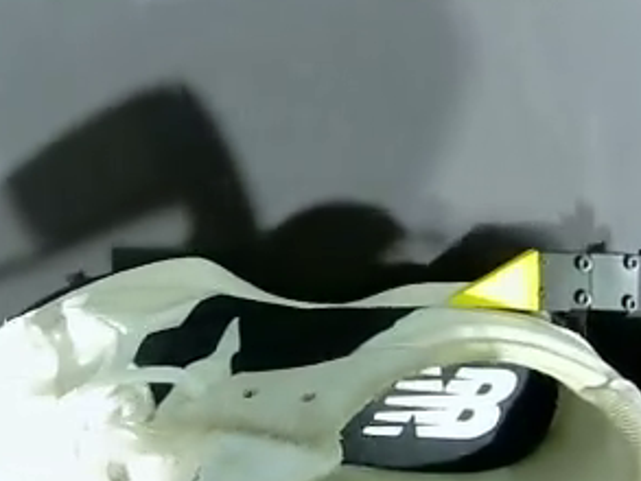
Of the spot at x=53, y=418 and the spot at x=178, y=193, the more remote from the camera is the spot at x=178, y=193.
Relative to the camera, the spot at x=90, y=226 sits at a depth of 200 millimetres.
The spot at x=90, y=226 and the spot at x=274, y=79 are 110 millimetres apart.
